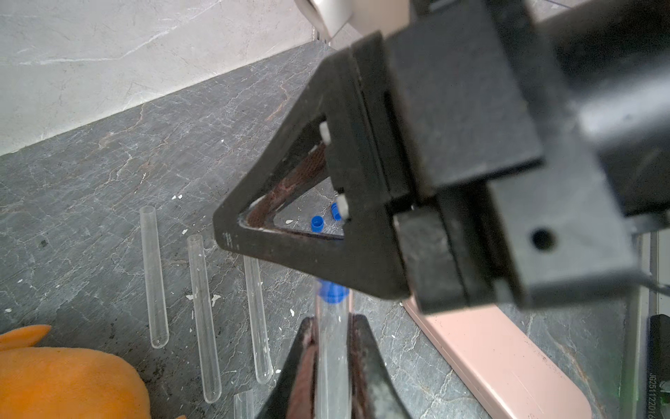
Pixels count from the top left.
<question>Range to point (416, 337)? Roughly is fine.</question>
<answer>Around 9in.</answer>
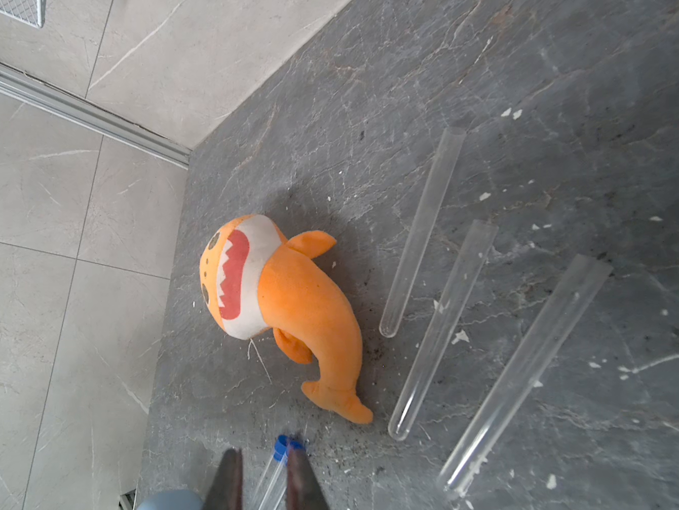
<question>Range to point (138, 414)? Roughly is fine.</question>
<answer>Around 25in.</answer>
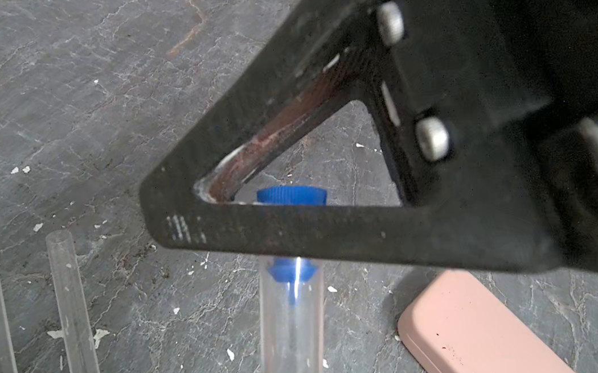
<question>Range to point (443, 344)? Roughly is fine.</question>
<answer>Around 10in.</answer>
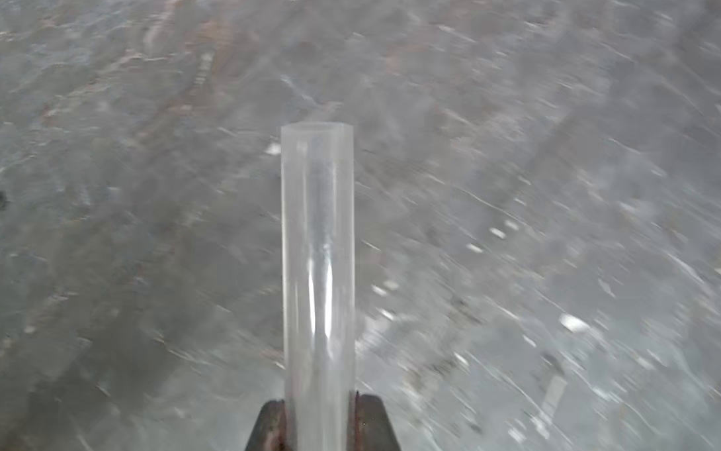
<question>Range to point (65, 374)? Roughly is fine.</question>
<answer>Around 7in.</answer>
